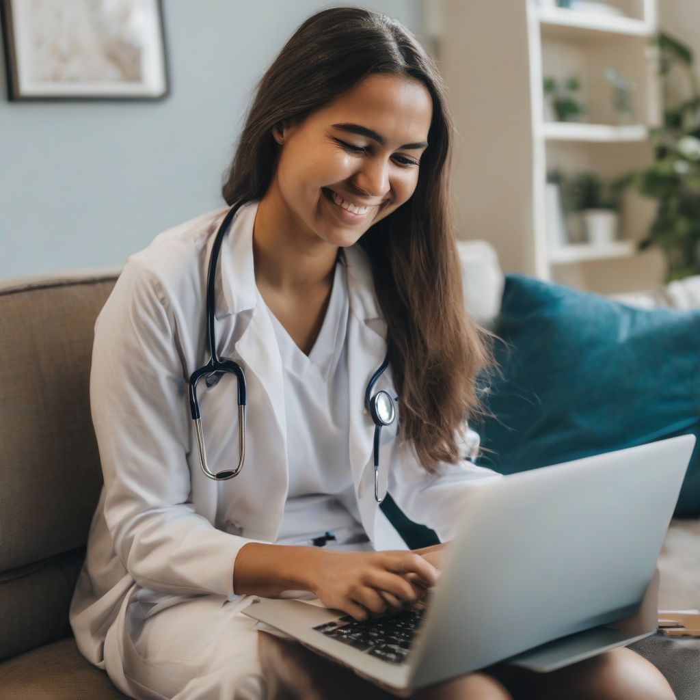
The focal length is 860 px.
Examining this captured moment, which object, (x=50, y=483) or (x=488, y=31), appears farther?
(x=488, y=31)

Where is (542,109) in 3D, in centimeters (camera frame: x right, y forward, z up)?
(64, 284, 80)

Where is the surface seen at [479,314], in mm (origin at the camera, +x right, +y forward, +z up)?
(280, 1855, 76)

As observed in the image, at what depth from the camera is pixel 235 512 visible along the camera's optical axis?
120 centimetres

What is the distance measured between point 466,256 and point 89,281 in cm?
90

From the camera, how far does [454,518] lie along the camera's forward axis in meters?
1.32

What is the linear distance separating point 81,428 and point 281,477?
34 centimetres

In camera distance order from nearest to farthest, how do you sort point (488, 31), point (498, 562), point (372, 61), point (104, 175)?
point (498, 562)
point (372, 61)
point (104, 175)
point (488, 31)

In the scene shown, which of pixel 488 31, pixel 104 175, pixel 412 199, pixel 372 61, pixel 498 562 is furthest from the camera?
pixel 488 31

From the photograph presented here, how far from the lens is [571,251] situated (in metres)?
2.88

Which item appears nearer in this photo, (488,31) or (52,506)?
(52,506)

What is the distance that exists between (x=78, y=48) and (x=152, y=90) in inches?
7.9

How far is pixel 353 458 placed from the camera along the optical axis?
125 cm

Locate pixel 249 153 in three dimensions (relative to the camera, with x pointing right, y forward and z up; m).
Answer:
(-0.15, 1.24, 0.29)

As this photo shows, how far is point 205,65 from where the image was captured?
2.24 m

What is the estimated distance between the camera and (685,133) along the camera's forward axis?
3045 mm

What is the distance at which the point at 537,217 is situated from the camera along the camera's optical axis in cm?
265

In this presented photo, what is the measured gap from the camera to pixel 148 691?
109 centimetres

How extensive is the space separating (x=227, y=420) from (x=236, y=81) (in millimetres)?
1413

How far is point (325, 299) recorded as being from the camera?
134 centimetres

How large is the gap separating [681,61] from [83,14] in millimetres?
2139

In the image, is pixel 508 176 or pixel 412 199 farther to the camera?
pixel 508 176

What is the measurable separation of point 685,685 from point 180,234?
90 cm
